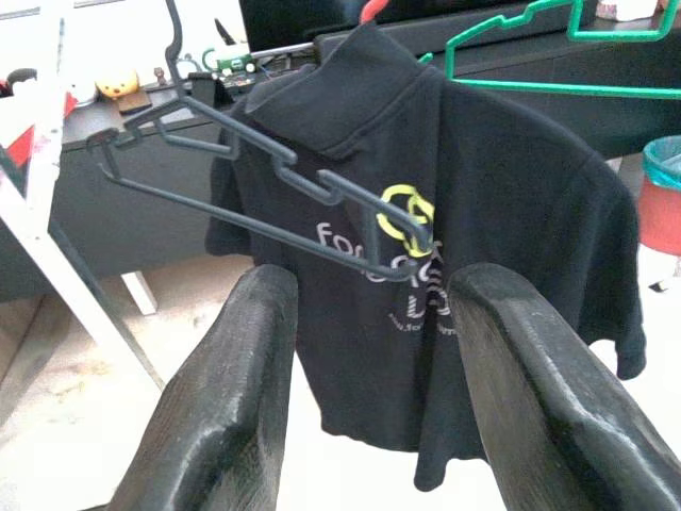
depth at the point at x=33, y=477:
87.0 cm
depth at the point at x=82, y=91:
103.6 cm
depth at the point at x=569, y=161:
27.8 cm
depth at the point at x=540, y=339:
6.6 cm
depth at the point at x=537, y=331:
6.8 cm
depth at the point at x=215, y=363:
6.3 cm
